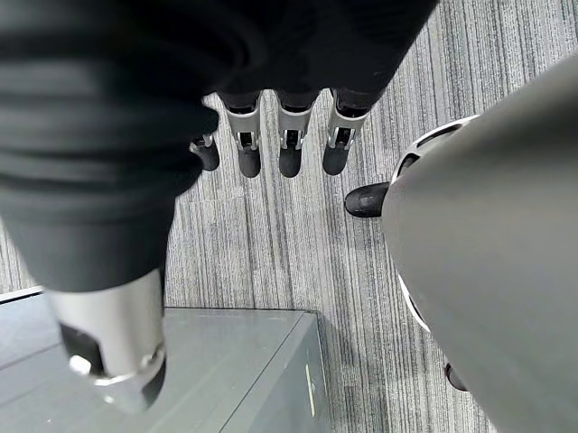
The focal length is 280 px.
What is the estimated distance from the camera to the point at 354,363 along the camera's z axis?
600 millimetres

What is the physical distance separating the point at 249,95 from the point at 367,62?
0.053 meters

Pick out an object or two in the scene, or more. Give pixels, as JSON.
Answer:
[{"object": "grey flat-topped box", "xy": [181, 369]}]

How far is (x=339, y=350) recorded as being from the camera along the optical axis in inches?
23.88

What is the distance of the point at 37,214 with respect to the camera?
0.165 ft

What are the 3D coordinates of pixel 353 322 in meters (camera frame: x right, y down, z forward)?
(0.162, 0.193, 0.591)

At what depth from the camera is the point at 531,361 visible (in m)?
0.084

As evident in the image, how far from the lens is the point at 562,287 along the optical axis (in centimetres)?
7.2

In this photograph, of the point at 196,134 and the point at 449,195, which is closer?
the point at 196,134

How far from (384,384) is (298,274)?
28.2cm

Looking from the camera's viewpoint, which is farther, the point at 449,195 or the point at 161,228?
the point at 449,195

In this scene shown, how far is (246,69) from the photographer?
7.5cm

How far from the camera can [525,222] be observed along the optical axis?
0.264 ft

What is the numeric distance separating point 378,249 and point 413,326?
0.163 meters

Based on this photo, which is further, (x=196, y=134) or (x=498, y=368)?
(x=498, y=368)

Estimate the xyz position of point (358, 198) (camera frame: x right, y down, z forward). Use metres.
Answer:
(0.157, -0.060, 0.542)

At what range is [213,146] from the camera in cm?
16.0

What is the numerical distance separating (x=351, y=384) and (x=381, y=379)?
63 millimetres
